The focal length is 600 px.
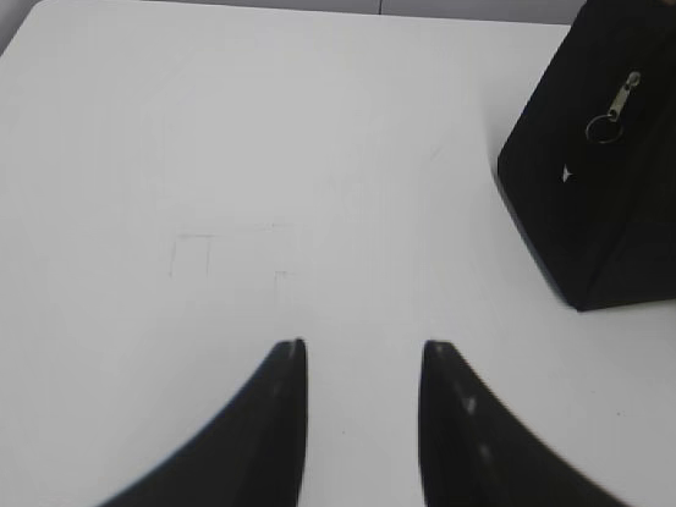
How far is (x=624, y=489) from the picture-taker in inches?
14.01

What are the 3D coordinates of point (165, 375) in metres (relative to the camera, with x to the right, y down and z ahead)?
(-0.112, 0.080, 0.402)

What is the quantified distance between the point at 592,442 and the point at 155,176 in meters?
0.393

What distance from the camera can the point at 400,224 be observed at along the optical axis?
0.491 metres

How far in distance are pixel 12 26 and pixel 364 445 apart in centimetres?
61.3

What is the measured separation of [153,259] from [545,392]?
29.8 centimetres

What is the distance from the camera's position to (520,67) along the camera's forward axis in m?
0.642

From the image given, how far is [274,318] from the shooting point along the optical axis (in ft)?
1.415

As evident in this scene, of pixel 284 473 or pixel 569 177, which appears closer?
pixel 284 473

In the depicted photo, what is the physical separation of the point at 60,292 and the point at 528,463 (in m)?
0.429

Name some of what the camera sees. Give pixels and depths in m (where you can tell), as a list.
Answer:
- ring (615, 109)
- bag (621, 193): 0.360 m

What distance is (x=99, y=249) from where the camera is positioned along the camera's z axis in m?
0.470

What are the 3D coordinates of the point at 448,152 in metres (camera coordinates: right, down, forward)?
(0.102, -0.094, 0.550)

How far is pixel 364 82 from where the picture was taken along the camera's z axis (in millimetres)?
622

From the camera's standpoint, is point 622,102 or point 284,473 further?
point 622,102

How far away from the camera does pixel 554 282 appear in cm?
45.0

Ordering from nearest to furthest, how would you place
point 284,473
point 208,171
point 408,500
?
point 284,473, point 408,500, point 208,171

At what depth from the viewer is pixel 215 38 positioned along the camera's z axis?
674 mm
